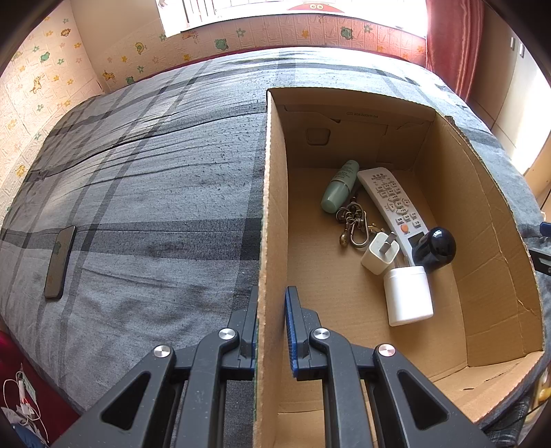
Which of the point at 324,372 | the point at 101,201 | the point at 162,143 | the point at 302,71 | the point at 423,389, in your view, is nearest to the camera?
the point at 423,389

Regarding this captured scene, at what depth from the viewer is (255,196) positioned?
0.258 meters

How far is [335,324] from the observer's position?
0.570 ft

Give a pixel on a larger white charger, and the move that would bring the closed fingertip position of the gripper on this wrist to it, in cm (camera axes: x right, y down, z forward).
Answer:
(408,300), offset (11.9, 1.9, 2.0)

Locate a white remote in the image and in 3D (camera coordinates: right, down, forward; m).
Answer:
(393,203), at (0.137, -0.039, 0.210)

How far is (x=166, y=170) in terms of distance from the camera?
315 millimetres

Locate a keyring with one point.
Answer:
[355, 224]

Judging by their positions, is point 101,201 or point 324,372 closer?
point 324,372

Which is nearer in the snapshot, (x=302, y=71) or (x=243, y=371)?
(x=243, y=371)

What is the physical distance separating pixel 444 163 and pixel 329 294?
215 millimetres

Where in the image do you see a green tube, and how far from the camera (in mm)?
(339, 186), 221 mm

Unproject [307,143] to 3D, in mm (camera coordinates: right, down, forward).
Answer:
(44, -117, 241)

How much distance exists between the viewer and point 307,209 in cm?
23.5

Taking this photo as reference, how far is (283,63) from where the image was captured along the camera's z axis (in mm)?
505

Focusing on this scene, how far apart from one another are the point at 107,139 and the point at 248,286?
2.055 ft

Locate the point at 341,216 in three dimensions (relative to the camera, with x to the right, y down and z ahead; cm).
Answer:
(7.6, -2.3, 22.1)

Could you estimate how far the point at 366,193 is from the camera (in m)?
0.238

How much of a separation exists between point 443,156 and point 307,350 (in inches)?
10.53

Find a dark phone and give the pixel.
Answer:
(59, 262)

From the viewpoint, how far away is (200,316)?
0.191 m

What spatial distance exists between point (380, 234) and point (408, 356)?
0.406ft

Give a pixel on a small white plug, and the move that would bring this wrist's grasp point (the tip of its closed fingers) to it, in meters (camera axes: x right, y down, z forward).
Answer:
(381, 253), offset (0.099, -0.021, 0.043)

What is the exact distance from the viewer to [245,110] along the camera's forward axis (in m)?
0.372
